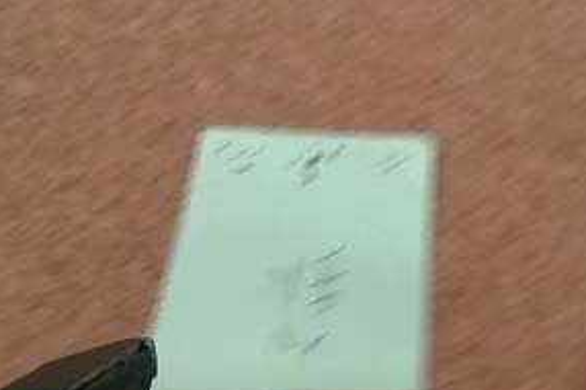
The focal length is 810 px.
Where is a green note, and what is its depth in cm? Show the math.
Position in the image: (298, 284)
Edge pixels: (169, 267), (429, 276)
Span in the image = sqrt((429 - 169)**2 + (276 - 267)**2) = 260 px
Physical span ~ 5.0 cm
Distance = focal length * physical span / span in the image = 810 * 5.0 / 260 = 15.6 cm
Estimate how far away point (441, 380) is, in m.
0.14
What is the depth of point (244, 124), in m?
0.18
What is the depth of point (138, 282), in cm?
15.3
